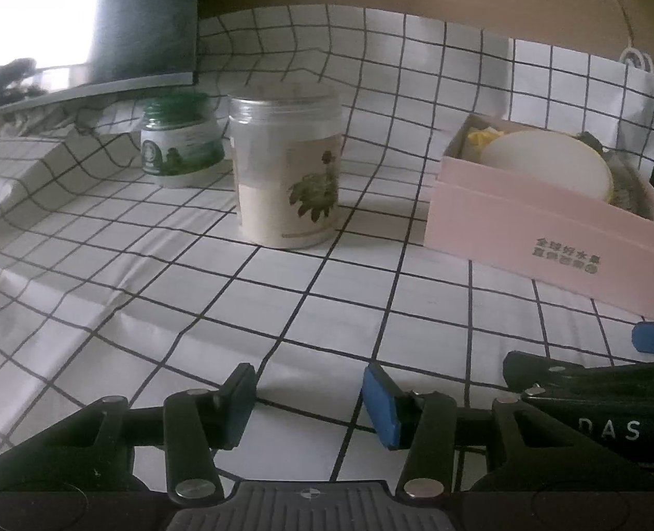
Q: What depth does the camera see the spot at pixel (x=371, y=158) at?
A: approximately 40.4cm
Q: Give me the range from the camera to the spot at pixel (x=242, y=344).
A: approximately 17.3cm
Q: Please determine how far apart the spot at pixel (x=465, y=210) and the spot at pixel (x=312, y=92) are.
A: approximately 11.6cm
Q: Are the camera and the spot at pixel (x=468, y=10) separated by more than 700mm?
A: no
